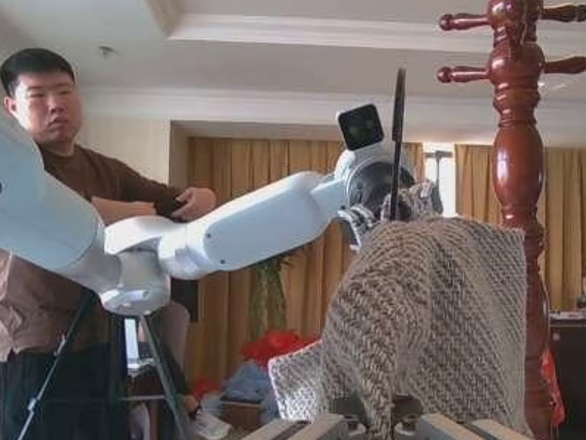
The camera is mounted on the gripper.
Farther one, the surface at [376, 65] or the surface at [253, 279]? surface at [253, 279]
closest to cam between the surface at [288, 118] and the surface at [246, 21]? surface at [246, 21]
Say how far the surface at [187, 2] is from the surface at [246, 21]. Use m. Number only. 0.37
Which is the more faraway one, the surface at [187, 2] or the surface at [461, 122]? surface at [461, 122]
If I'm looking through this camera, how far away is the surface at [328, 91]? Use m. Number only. 4.58
